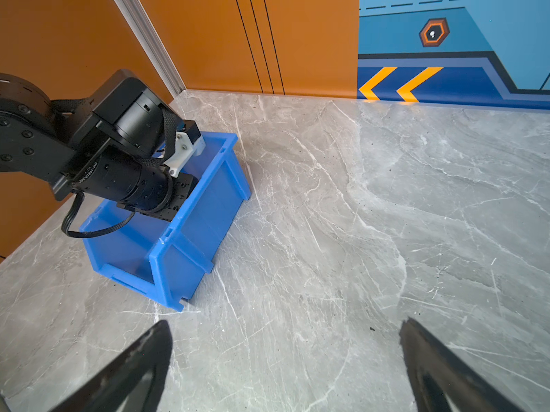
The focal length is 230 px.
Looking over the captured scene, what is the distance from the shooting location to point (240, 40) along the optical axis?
0.603 meters

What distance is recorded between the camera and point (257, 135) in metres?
0.545

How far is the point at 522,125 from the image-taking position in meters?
0.369

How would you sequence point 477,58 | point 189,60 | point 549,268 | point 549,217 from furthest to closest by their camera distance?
point 189,60 → point 477,58 → point 549,217 → point 549,268

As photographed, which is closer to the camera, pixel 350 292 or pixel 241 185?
pixel 350 292

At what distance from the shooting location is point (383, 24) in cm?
42.6

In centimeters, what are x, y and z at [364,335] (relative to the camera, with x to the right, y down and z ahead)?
(10.6, 14.3, 27.2)

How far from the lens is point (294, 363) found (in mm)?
277

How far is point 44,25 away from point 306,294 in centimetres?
79.9

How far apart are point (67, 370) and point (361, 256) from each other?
0.443 metres

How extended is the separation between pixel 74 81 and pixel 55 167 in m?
0.591

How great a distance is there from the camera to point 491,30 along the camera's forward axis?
0.360m

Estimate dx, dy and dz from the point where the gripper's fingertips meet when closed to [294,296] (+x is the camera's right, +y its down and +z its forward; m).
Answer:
(0.024, 0.068, 0.223)

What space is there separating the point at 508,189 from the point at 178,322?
0.510 metres

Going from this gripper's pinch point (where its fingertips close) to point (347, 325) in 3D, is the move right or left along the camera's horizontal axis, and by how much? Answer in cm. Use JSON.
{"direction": "right", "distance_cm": 8.5}

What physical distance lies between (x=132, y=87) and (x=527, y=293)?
465 mm

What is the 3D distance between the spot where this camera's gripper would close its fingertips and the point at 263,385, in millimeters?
230

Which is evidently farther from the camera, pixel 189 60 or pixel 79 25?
pixel 189 60

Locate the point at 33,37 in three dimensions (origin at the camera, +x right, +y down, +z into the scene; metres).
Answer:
(-0.544, -0.358, 0.541)

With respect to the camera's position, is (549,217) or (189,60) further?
(189,60)

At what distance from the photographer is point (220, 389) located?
283 millimetres

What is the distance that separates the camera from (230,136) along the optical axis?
368mm

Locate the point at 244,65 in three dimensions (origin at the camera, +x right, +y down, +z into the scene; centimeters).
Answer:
(-8.5, -37.7, 65.4)

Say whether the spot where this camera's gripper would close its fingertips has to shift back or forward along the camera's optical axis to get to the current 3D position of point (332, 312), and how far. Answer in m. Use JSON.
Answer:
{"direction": "forward", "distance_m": 0.199}

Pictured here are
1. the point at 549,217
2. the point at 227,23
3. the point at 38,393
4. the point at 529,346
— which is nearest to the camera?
the point at 529,346

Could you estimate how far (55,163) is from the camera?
0.207 metres

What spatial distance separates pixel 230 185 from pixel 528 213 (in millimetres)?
428
